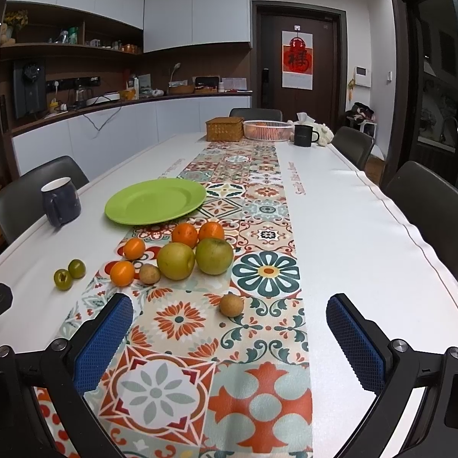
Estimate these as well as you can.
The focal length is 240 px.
### To move the mug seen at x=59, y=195 farther from the middle of the picture, which way would it have to go, left or right? Answer in JSON.
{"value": "left"}

### From the camera's view, which side of the big yellow-green fruit seen at x=176, y=257 should I push, right or left, to slide it toward the mug? Answer in JSON.
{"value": "right"}

